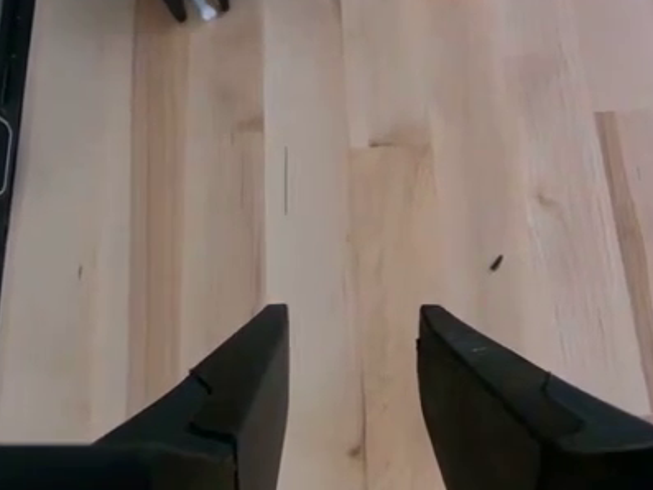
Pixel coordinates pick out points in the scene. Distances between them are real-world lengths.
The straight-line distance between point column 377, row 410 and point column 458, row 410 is 18 centimeters.
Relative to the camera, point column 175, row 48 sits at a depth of 31 centimeters.
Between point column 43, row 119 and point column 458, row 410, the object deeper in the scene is point column 43, row 119.
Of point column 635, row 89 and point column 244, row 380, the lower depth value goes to point column 244, row 380.
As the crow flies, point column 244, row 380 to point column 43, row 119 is 29 centimeters.
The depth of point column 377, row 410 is 25 centimeters.
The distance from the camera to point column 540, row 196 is 28 centimeters.
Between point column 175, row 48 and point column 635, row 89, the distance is 26 centimeters.
